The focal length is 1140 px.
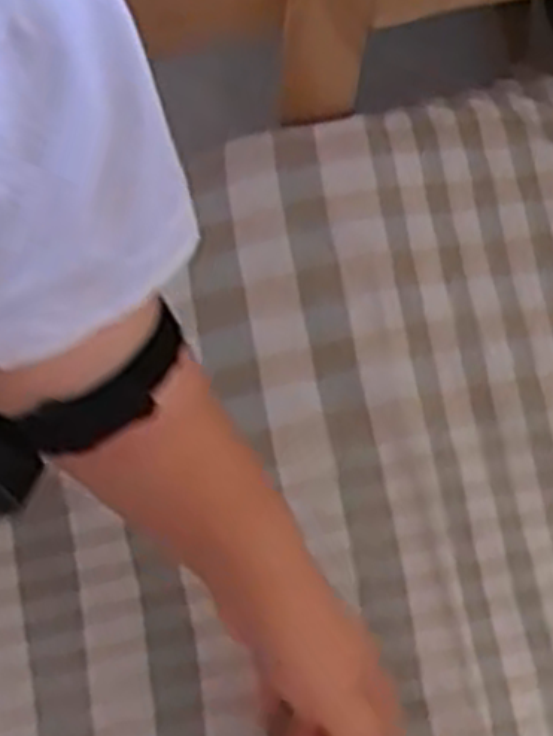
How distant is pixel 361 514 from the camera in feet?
2.233

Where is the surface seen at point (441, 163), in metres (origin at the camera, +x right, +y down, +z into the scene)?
(0.104, -0.130, 0.709)

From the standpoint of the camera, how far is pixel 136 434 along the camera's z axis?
502 mm

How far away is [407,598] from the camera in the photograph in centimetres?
67.0

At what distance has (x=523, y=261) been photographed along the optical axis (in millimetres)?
701

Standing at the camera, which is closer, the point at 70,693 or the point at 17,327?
the point at 17,327

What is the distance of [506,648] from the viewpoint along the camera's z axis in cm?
65.2

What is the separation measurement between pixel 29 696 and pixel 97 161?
0.378 meters

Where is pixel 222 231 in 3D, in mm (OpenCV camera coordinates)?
(-34, -88, 739)

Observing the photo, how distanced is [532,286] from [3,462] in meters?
0.342

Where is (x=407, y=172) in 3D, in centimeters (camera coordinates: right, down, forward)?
(8.2, -12.3, 70.6)

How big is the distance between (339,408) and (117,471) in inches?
8.40

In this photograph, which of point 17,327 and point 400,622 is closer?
point 17,327

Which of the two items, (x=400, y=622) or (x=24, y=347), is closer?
(x=24, y=347)

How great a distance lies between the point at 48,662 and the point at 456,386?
0.907 feet

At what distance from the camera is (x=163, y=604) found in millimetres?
682

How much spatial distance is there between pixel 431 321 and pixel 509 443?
0.288 feet

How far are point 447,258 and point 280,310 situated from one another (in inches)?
4.28

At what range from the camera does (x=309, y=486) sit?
0.691 m

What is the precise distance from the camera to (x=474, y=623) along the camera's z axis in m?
0.657

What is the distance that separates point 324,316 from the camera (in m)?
0.705
